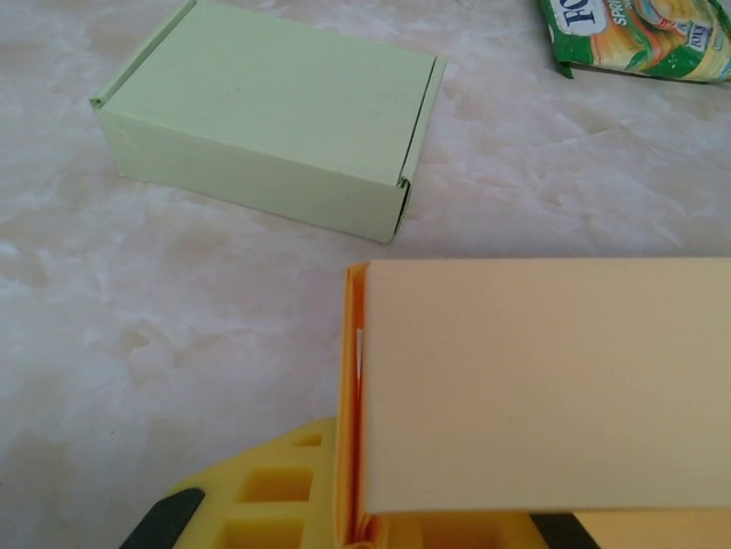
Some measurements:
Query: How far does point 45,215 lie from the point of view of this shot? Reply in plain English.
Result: The estimated depth of point 45,215 from the camera is 216 mm.
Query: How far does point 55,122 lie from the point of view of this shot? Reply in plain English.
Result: The estimated depth of point 55,122 from the camera is 248 mm.
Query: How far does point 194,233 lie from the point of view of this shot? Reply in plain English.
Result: The estimated depth of point 194,233 from the camera is 220 mm.
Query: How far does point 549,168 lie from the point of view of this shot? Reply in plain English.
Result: The estimated depth of point 549,168 from the camera is 272 mm.
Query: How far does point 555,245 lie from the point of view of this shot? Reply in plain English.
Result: The estimated depth of point 555,245 from the camera is 241 mm.
